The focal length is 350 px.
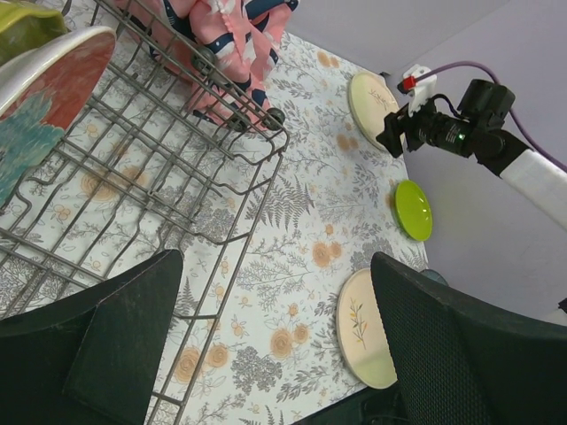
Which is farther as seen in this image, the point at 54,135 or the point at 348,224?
the point at 348,224

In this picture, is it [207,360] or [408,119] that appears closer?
[207,360]

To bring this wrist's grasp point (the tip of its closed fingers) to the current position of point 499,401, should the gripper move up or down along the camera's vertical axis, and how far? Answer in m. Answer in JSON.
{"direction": "down", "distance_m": 0.017}

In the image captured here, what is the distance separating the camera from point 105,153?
41.6cm

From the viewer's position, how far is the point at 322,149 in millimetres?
688

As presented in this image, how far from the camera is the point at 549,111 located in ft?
2.306

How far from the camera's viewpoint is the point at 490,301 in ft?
2.537

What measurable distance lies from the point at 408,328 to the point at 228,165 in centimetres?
45.4

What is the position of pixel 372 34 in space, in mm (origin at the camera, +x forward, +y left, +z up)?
(790, -220, 417)

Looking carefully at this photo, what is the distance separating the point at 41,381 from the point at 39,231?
1.159 feet

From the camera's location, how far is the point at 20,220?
0.345 meters

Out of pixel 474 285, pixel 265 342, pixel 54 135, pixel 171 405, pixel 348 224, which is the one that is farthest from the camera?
pixel 474 285

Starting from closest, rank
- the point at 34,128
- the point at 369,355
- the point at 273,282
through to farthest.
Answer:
the point at 34,128 < the point at 273,282 < the point at 369,355

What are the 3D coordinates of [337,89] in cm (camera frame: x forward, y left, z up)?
(77.7, -13.6, 28.2)

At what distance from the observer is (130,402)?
100mm

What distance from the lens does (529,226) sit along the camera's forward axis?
0.723 metres

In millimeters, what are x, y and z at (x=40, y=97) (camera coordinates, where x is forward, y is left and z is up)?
(289, 199, 99)

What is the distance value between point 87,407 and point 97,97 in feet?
1.389

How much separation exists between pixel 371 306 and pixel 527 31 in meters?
0.675

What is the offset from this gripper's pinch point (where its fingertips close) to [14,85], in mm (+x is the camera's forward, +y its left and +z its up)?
(38, 142, 89)

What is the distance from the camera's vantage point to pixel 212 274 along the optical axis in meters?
0.422

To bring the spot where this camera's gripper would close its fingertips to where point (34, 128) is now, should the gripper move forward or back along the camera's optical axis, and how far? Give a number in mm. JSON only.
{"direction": "forward", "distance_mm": 177}

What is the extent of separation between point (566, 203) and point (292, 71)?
506 millimetres

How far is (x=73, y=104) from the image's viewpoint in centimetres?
34.7

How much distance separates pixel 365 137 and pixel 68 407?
80.0 cm

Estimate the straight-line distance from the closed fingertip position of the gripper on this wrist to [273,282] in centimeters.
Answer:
38.7
